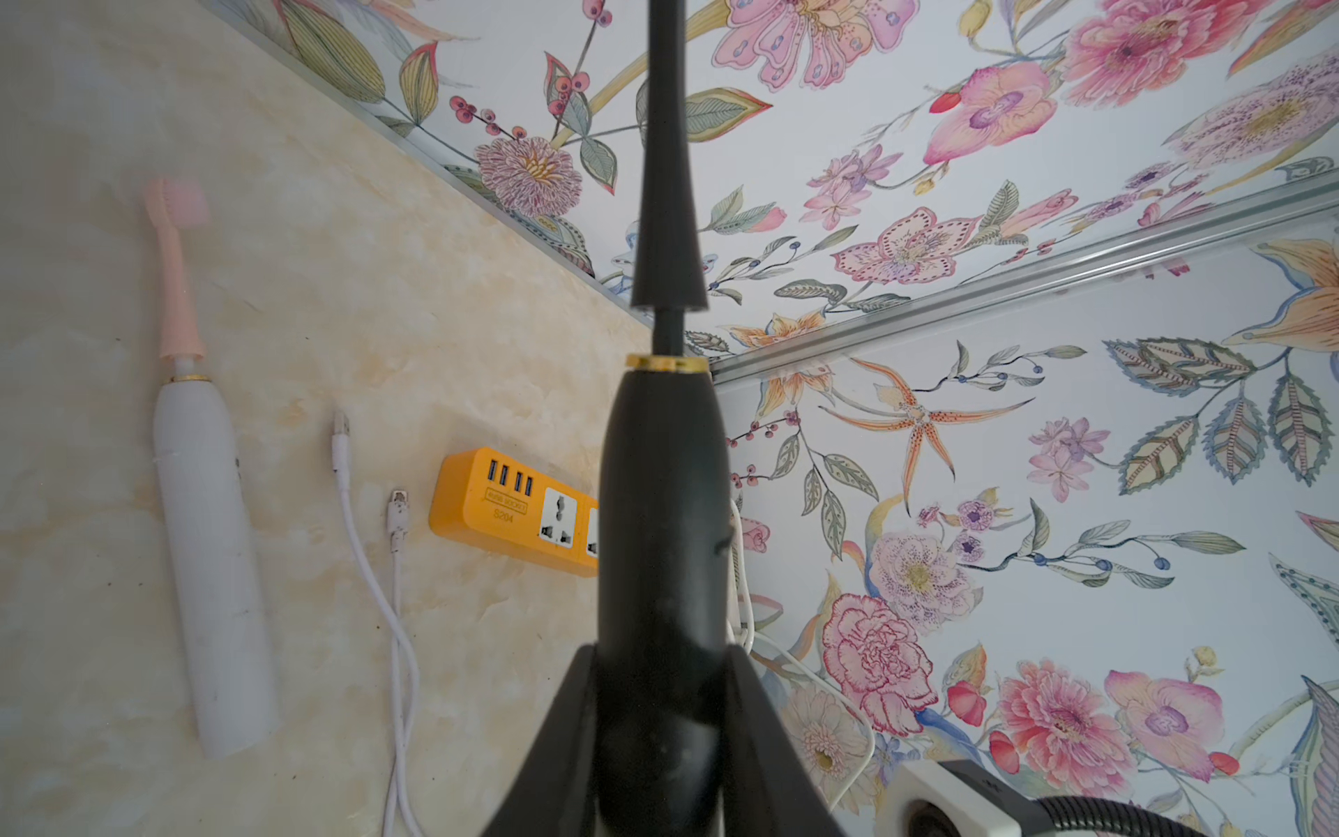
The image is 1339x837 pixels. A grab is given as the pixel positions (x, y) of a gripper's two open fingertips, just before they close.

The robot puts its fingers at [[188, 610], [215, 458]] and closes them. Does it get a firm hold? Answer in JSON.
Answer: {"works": false, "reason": "too_narrow"}

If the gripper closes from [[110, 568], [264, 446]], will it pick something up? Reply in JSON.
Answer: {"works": true}

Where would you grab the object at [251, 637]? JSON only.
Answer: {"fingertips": [[113, 491], [260, 471]]}

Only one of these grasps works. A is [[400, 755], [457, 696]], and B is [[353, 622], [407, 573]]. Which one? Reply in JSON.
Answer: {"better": "B", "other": "misses"}

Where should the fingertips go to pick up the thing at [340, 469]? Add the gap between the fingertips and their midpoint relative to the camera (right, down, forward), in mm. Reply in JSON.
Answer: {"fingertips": [[331, 603], [400, 559]], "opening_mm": 38, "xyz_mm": [-153, 84, 244]}

